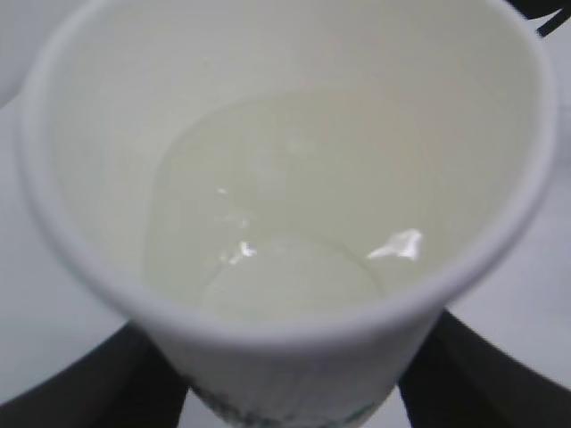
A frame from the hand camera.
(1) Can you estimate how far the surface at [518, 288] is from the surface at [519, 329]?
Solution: 0.029 m
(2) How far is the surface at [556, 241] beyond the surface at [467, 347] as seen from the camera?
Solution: 0.219 m
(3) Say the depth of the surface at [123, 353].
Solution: 0.086 m
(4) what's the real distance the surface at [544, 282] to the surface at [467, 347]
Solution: 0.237 m
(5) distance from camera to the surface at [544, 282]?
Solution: 0.282 m
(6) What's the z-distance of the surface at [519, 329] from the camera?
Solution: 0.262 m
